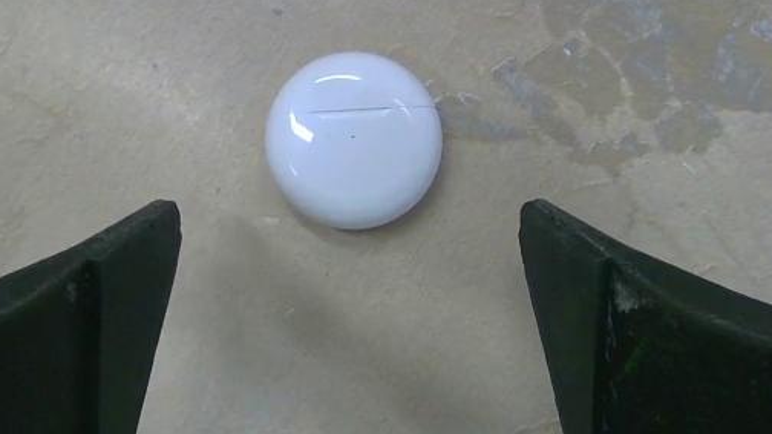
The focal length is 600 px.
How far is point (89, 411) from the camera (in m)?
0.099
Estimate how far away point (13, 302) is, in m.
0.084
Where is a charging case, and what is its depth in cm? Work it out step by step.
Pixel: (351, 141)
Edge pixels: (353, 52), (353, 229)
Apparent size = 229 - 52 = 177 px
Physical size ≈ 4.9 cm
Depth = focal length * physical size / apparent size = 600 * 4.9 / 177 = 16.6 cm
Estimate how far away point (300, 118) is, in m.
0.164
